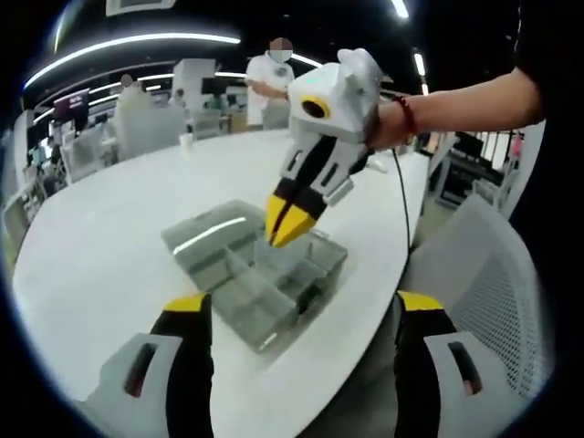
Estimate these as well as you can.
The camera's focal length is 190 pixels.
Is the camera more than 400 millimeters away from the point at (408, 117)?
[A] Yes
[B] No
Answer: B
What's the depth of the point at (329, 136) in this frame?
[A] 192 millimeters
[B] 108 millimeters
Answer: A
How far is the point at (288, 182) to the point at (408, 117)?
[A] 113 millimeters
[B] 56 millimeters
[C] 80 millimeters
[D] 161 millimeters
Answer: D
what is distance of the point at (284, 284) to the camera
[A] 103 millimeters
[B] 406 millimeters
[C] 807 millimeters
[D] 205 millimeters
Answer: D
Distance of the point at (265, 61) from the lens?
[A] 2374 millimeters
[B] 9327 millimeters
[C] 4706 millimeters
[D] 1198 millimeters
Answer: D
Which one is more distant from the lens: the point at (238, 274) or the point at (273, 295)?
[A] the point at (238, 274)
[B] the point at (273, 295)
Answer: A
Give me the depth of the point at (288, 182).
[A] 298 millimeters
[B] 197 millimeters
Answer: B
